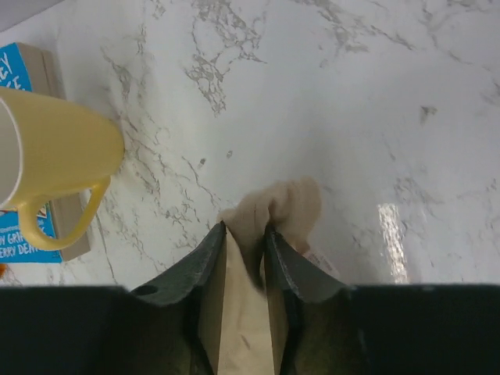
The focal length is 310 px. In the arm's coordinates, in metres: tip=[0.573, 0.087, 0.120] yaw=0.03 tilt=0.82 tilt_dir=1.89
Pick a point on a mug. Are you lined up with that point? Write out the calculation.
Mug: pixel (61, 150)
Going straight down, the gripper lands at: (282, 203)
Offset right in the image ≈ -0.135 m
Offset up in the image ≈ 0.043 m
Image right, in the arm's axes = (cos(yaw), sin(yaw)) = (cos(0.03), sin(0.03)) = (1.000, 0.030)
Image up, in the arm's axes = (-sin(yaw), cos(yaw)) = (-0.030, 1.000)
Move = offset right * image right + offset up * image up = -0.135 * (1.000, 0.030) + 0.043 * (-0.030, 1.000) = (-0.136, 0.039) m
Goal = tip + move = (0.573, 0.087) + (-0.136, 0.039) = (0.437, 0.126) m
Length of the move = sqrt((-0.136)^2 + 0.039^2) = 0.141 m
Lined up (within 0.02 m)? 0.141 >= 0.02, so no
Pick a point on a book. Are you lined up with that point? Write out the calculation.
Book: pixel (26, 66)
Going straight down, the gripper lands at: (282, 203)
Offset right in the image ≈ -0.221 m
Offset up in the image ≈ 0.119 m
Image right, in the arm's axes = (cos(yaw), sin(yaw)) = (cos(0.03), sin(0.03)) = (1.000, 0.030)
Image up, in the arm's axes = (-sin(yaw), cos(yaw)) = (-0.030, 1.000)
Move = offset right * image right + offset up * image up = -0.221 * (1.000, 0.030) + 0.119 * (-0.030, 1.000) = (-0.225, 0.112) m
Goal = tip + move = (0.573, 0.087) + (-0.225, 0.112) = (0.348, 0.199) m
Length of the move = sqrt((-0.225)^2 + 0.112^2) = 0.251 m
Lined up (within 0.02 m)? 0.251 >= 0.02, so no
